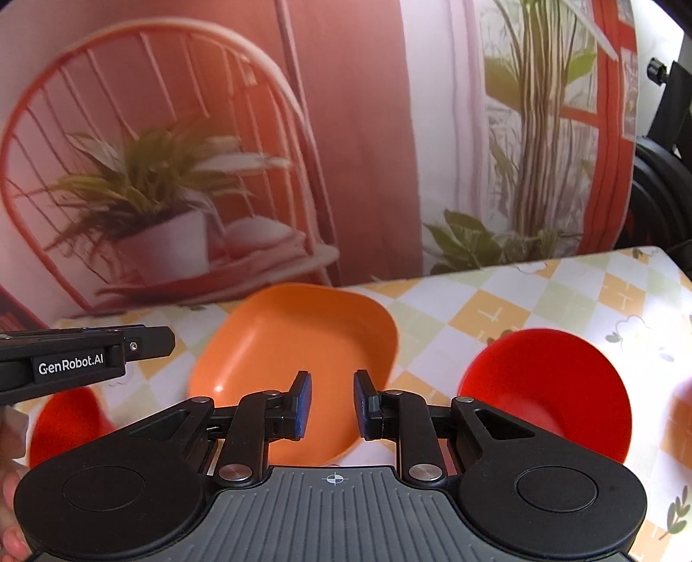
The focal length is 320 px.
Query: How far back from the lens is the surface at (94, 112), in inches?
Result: 8.6
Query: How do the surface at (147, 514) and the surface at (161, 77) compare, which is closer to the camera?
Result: surface at (147, 514)
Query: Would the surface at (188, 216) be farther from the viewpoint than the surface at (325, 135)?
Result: Yes.
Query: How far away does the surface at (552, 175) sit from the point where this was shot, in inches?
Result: 13.8
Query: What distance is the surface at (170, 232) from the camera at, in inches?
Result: 14.5
